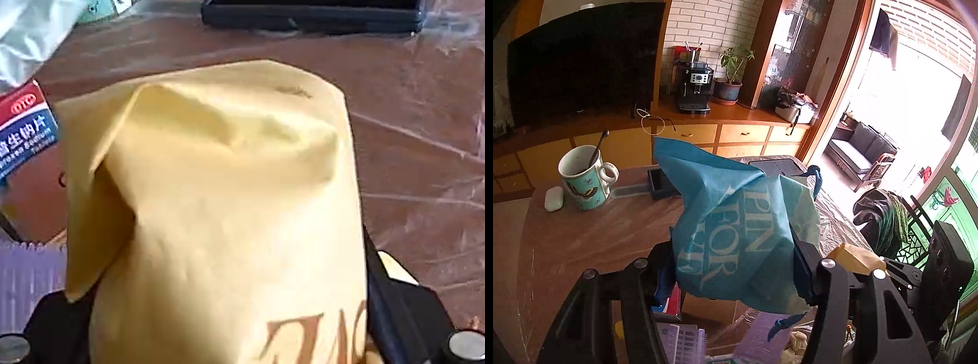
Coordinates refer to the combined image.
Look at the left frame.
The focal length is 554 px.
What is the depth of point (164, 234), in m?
0.07
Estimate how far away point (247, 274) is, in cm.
7.5
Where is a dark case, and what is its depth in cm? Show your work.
Location: (315, 4)
Edges: (204, 1), (424, 5)
Size in the image = sqrt((424 - 204)^2 + (5 - 1)^2) = 220 px
True size: about 15.8 cm
Depth = focal length * true size / size in the image = 554 * 15.8 / 220 = 39.8 cm
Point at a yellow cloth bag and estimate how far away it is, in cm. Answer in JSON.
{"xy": [229, 317], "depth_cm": 7.2}
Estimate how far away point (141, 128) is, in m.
0.08
